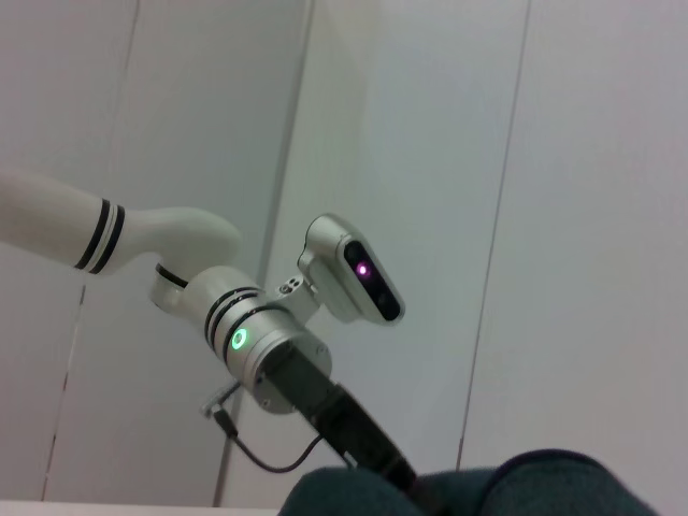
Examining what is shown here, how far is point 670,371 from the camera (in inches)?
21.32

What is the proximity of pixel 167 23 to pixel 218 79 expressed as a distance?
6.17 inches

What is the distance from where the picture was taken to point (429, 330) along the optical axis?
835 millimetres

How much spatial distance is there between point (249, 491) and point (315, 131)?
0.758 meters

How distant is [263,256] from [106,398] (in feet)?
1.529

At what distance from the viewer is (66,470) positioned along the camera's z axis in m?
1.447

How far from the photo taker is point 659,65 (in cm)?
59.3

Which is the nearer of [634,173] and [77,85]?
[634,173]

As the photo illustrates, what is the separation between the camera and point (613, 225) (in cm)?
61.2

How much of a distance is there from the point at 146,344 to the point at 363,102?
757 millimetres

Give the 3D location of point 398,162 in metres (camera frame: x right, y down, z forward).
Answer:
(0.070, -0.146, 0.975)

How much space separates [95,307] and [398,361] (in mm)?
831

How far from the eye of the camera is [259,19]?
1.496m

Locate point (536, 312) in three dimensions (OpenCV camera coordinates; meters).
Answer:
(0.193, 0.054, 0.678)

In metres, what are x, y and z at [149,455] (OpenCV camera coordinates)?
(-0.462, 0.449, 1.507)

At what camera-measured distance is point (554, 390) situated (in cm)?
64.4

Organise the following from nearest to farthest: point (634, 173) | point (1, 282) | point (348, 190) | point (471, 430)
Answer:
1. point (634, 173)
2. point (471, 430)
3. point (348, 190)
4. point (1, 282)

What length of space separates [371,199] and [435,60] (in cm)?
22.9

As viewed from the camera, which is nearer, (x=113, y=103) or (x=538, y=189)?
(x=538, y=189)

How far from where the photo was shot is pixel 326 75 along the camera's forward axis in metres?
1.289

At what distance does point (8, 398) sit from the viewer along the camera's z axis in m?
1.391

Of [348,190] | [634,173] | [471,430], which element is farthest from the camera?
[348,190]
